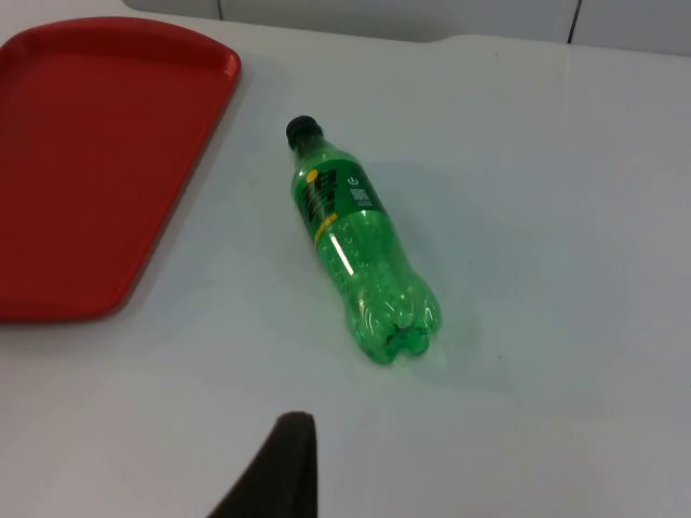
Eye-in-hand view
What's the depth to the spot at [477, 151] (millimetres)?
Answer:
The depth is 604 millimeters.
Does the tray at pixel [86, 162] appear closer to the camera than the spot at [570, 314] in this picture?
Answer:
nope
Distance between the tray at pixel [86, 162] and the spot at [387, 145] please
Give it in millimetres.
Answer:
About 271 millimeters, straight-line.
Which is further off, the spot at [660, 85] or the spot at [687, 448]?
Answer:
That would be the spot at [660, 85].
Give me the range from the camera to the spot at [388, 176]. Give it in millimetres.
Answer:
It's 583 millimeters away.
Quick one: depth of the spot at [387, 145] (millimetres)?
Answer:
The depth is 610 millimeters.
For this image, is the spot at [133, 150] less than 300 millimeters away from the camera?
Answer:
nope
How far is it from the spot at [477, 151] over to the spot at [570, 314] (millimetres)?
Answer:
My estimate is 192 millimeters.
